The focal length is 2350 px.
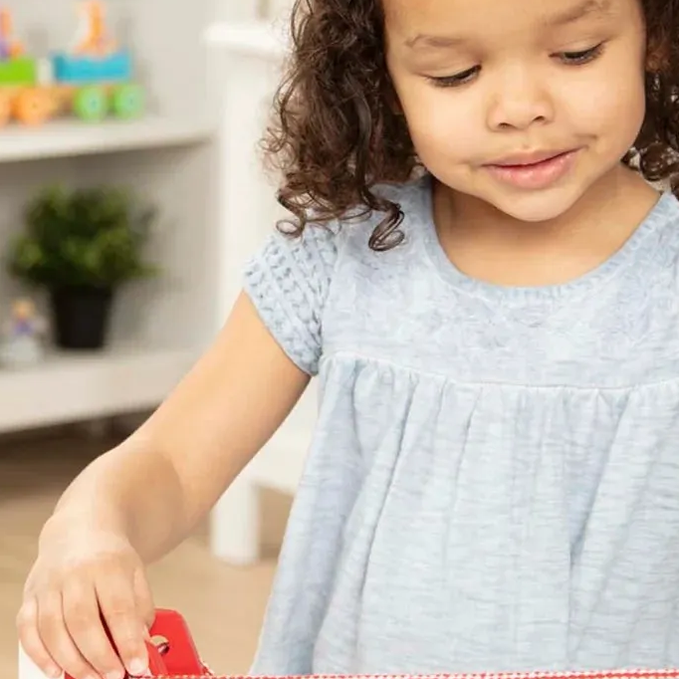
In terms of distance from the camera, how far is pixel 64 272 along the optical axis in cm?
364

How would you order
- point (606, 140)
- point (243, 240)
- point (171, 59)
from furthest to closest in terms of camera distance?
point (171, 59) > point (243, 240) > point (606, 140)

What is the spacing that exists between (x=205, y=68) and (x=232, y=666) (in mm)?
1159

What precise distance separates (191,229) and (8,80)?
16.1 inches

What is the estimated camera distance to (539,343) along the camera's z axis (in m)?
1.27

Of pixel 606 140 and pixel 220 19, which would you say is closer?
pixel 606 140

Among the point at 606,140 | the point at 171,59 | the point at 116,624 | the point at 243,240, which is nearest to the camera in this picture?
the point at 116,624

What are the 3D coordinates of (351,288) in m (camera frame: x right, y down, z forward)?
(0.01, -0.03, 1.31)

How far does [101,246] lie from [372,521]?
7.75 ft

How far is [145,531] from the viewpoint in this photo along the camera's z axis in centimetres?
117

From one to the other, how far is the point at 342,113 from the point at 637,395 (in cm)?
23

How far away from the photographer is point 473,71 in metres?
1.18

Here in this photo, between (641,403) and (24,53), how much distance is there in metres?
2.51

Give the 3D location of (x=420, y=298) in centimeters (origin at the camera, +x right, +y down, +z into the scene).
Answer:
(4, -2, 130)

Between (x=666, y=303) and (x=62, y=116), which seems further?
(x=62, y=116)

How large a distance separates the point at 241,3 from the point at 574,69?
2.43m

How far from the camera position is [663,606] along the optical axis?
1.28 m

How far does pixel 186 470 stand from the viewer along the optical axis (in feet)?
4.06

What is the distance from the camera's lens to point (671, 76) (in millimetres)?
1316

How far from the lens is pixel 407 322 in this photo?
1297mm

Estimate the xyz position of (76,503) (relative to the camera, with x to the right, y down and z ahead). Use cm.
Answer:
(-13, 8, 113)

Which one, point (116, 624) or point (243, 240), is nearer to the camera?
point (116, 624)

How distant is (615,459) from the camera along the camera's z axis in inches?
49.4
